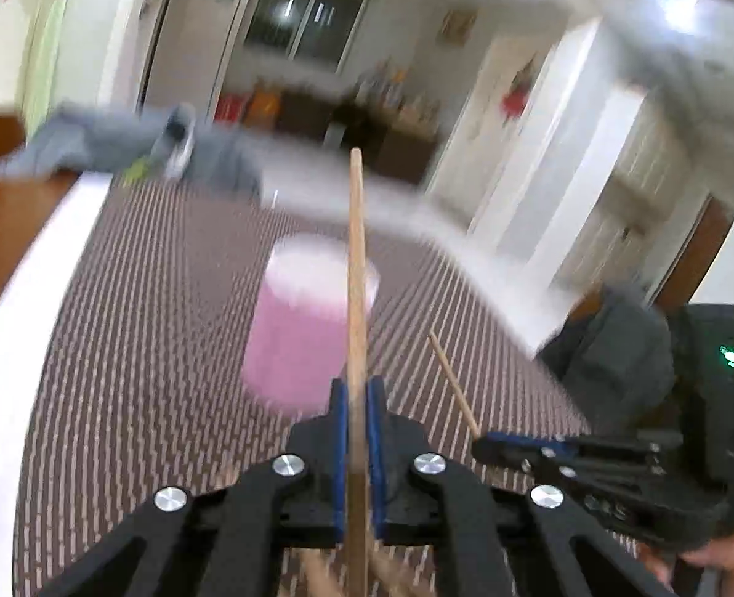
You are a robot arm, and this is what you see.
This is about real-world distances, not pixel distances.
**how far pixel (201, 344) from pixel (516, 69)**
388 cm

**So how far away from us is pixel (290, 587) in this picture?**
17 cm

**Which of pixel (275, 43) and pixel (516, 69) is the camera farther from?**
pixel (275, 43)

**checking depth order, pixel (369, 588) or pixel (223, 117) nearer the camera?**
pixel (369, 588)

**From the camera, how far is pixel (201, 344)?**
30 cm

